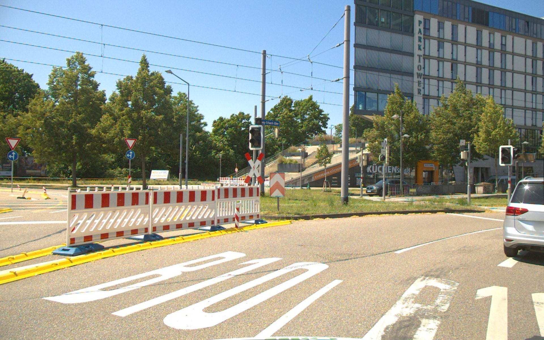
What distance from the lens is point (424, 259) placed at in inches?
344

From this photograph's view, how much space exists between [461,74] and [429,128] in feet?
92.3

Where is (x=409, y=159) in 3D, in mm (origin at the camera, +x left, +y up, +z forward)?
(-14615, 806, 50241)

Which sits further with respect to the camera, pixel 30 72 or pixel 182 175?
pixel 182 175

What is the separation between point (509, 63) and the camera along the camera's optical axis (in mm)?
76617

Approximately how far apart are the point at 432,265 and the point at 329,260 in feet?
6.06

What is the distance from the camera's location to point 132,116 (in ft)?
147

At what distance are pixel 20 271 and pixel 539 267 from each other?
8.54 meters

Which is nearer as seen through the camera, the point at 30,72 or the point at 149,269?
the point at 149,269

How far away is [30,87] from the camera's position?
2672 inches

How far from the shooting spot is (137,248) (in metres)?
8.47

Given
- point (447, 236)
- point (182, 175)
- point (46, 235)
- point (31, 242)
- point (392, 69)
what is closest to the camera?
point (31, 242)

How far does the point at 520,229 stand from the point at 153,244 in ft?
22.5

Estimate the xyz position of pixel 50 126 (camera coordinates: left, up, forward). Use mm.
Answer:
(22443, 3897, 45442)

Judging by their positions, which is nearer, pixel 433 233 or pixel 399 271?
pixel 399 271

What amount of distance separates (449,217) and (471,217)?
153 centimetres

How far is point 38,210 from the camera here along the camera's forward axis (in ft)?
50.0

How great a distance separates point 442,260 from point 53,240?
762 centimetres

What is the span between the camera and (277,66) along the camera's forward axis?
28.6 meters

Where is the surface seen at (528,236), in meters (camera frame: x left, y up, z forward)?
(-4.57, -1.20, 8.28)

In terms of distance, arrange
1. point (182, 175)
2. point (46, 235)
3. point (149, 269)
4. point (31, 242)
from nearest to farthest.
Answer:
point (149, 269), point (31, 242), point (46, 235), point (182, 175)

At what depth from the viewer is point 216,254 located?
822cm

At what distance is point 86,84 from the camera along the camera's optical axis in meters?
47.2
